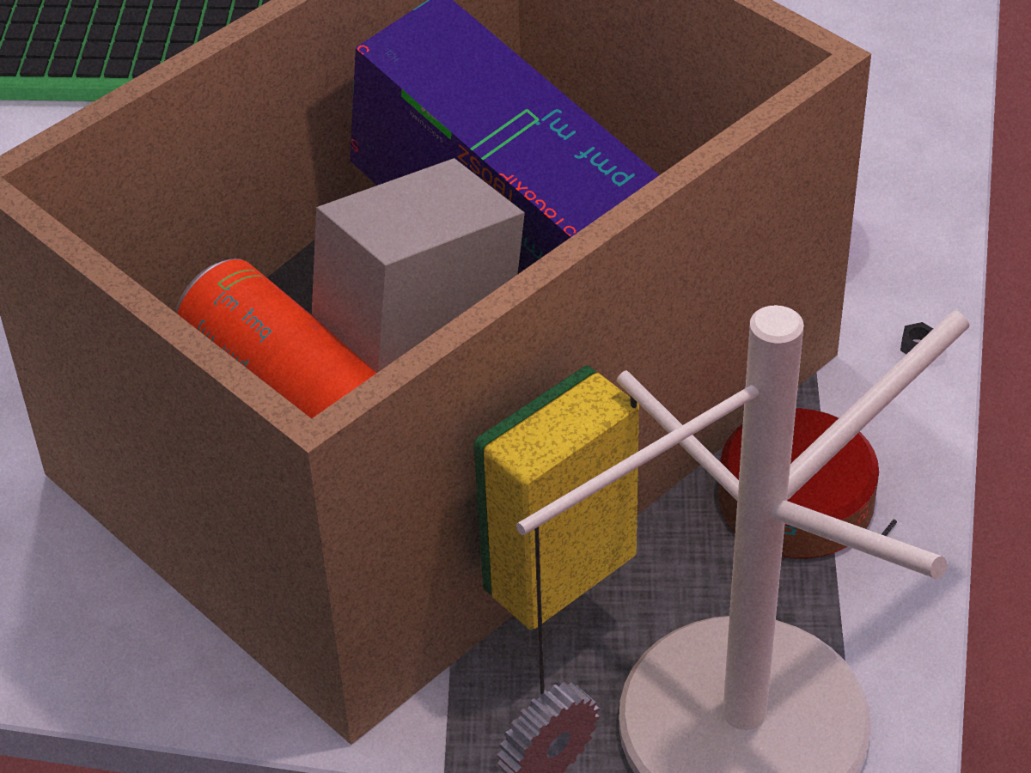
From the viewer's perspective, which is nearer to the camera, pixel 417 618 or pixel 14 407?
pixel 417 618

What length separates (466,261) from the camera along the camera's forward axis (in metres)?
1.050

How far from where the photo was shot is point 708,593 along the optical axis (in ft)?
3.760

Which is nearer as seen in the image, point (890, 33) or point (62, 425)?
point (62, 425)

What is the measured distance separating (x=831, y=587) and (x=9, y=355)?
0.504 meters

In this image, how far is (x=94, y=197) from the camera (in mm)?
1112

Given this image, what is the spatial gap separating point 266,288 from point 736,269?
0.795 ft

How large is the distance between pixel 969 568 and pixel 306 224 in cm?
42.0

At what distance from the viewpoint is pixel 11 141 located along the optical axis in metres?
1.423

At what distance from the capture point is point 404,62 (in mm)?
1119

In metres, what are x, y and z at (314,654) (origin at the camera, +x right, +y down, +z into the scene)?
(-0.098, 0.131, 1.056)

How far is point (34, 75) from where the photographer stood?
1446 mm

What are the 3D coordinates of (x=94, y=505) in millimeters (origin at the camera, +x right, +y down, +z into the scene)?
(-230, 65, 1183)

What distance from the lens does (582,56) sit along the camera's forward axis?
4.153ft

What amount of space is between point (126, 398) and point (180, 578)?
129 millimetres

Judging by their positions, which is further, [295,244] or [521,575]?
[295,244]

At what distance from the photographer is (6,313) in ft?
3.667

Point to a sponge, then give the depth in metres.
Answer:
(545, 471), 0.983 metres
